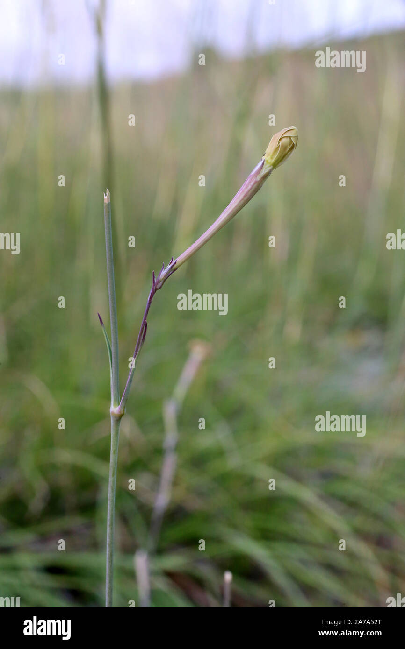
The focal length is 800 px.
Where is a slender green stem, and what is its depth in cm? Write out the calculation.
Position in the image: (113, 410)
Edge pixels: (106, 193), (110, 605)
Size in the image = √((110 − 106)² + (605 − 193)²) = 412 px
Actual size ≈ 5.4 cm
Depth = focal length × actual size ÷ size in the image = 800 × 5.4 ÷ 412 = 10.5 cm
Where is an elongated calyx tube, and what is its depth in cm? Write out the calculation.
Position in the image: (243, 194)
Edge pixels: (157, 288), (296, 130)
Size in the image = √((296 − 157)² + (288 − 130)²) = 210 px
Actual size ≈ 2.8 cm
Depth = focal length × actual size ÷ size in the image = 800 × 2.8 ÷ 210 = 10.7 cm
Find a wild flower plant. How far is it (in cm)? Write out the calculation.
Position in the image: (118, 402)
Edge pixels: (105, 603), (284, 129)
Size in the image = √((284 − 105)² + (603 − 129)²) = 507 px
Actual size ≈ 6.8 cm
Depth = focal length × actual size ÷ size in the image = 800 × 6.8 ÷ 507 = 10.7 cm
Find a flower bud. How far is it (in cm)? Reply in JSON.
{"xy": [281, 146], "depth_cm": 10.7}
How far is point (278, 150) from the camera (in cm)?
10.7
